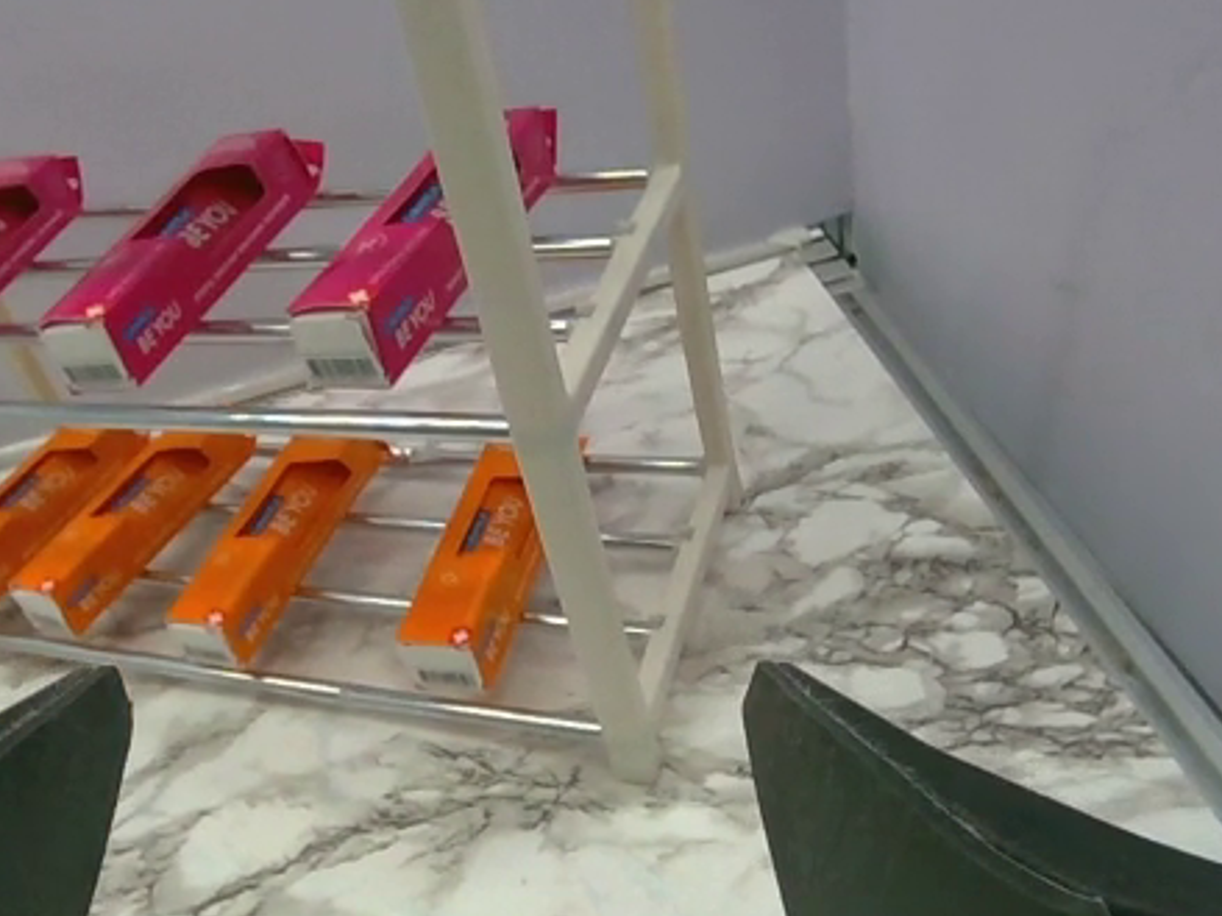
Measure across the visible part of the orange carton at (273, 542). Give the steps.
Actual size: about 4.6 cm
Opposite edges: (236, 518), (311, 567)
Size in the image = sqrt((311 - 236)^2 + (567 - 518)^2) = 90 px
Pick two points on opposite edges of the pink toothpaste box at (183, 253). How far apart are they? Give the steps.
Actual size: about 4.5 cm
Opposite edges: (146, 217), (222, 291)
Size in the image = sqrt((222 - 146)^2 + (291 - 217)^2) = 106 px
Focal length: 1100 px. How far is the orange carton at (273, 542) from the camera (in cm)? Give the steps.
Depth = focal length * actual size / size in the image = 1100 * 4.6 / 90 = 56.2 cm
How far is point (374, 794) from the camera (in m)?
0.502
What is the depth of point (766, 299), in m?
0.719
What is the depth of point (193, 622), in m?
0.523
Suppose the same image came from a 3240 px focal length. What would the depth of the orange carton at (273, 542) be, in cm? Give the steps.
Depth = focal length * actual size / size in the image = 3240 * 4.6 / 90 = 165.6 cm
